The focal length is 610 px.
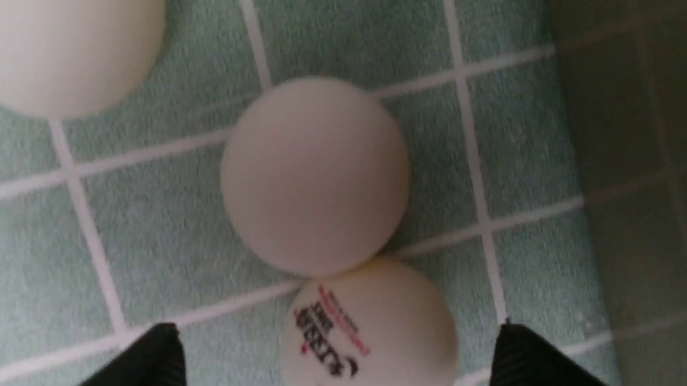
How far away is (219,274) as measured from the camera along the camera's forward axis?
0.147 metres

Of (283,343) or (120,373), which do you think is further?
(283,343)

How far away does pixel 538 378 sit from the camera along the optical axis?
0.313ft

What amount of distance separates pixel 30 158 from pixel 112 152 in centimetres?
1.7

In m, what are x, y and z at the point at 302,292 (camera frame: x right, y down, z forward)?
(-0.009, 0.023, 0.140)

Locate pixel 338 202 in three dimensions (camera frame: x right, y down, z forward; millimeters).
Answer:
(-1, 2, 122)

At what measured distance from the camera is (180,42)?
0.454 ft

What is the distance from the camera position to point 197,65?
0.140 metres

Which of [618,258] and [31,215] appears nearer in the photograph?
[31,215]

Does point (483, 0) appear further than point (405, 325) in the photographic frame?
Yes

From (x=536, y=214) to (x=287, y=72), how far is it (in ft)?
0.250

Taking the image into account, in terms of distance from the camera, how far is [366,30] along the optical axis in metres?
0.148

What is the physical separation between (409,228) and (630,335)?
67 millimetres

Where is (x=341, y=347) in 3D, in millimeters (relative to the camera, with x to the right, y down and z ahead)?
(0, 33, 127)

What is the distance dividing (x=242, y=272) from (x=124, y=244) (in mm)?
29

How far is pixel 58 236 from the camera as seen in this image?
0.138 meters

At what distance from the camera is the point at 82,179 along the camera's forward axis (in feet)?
0.451

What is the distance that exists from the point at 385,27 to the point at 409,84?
15 millimetres

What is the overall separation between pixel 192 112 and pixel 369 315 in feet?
0.202

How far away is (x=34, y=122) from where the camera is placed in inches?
5.25

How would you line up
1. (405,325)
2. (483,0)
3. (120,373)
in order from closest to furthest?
(120,373) → (405,325) → (483,0)

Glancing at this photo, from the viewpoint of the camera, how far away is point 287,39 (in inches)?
5.66

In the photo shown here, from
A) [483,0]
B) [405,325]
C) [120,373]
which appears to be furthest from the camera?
[483,0]
